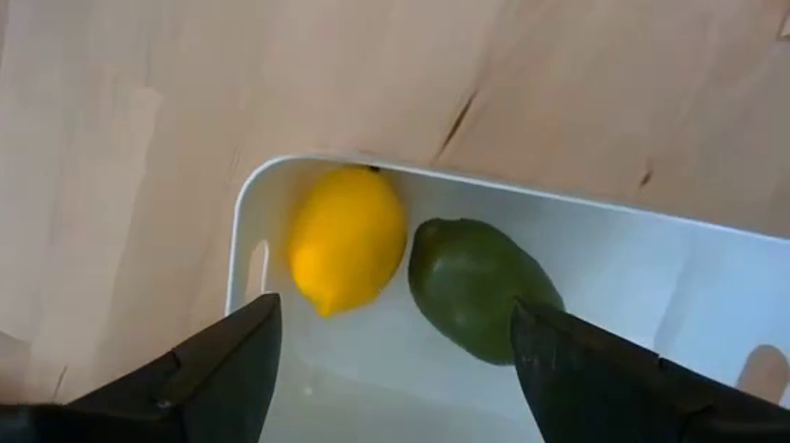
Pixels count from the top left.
Which way, left or right, should a helper shove the green avocado, as seen by the camera, so the gap between it and the gripper grows?
right

If this image were displayed mirrored, would the part of the white tray at 678,280 show up on the left or right half?
left

